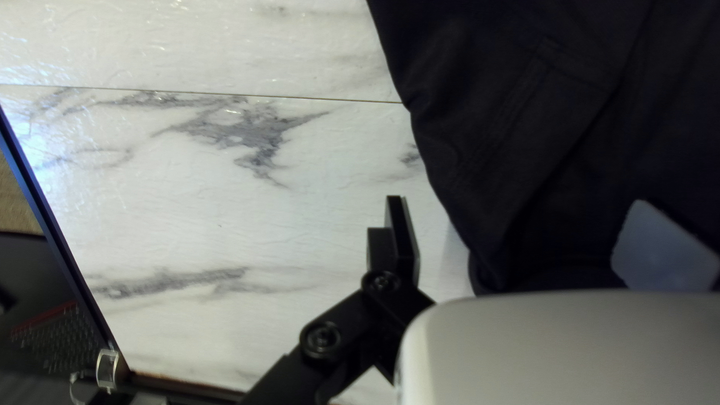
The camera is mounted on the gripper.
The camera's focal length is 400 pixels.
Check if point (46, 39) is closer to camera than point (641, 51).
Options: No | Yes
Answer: No
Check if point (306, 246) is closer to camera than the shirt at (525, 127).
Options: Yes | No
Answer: No
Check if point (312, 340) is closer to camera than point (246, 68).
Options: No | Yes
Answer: Yes
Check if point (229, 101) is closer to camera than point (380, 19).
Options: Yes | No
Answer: No
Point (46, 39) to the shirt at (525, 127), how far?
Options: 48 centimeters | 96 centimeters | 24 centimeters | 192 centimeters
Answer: 24 centimeters
